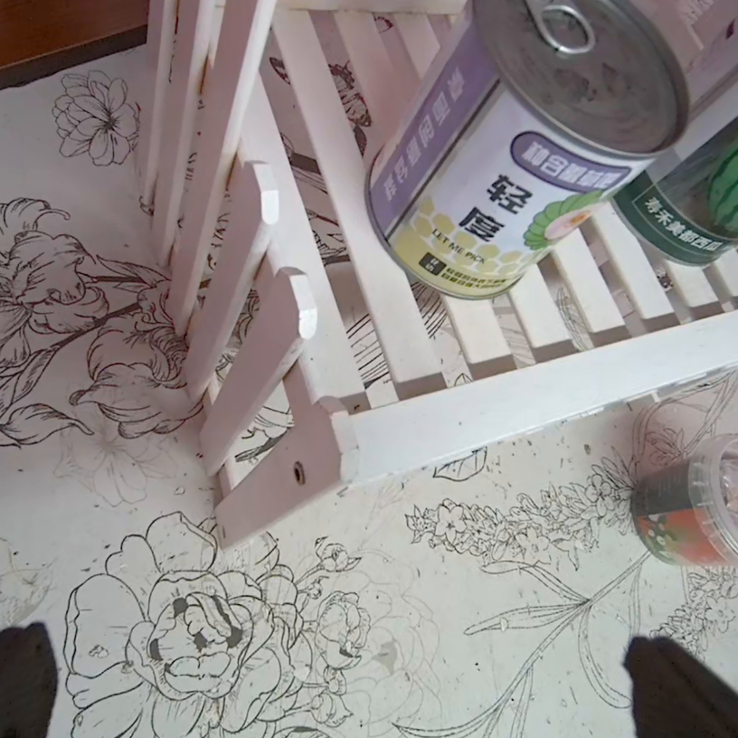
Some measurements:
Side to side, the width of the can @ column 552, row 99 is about 0.064 m.
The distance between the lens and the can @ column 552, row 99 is 0.167 m.
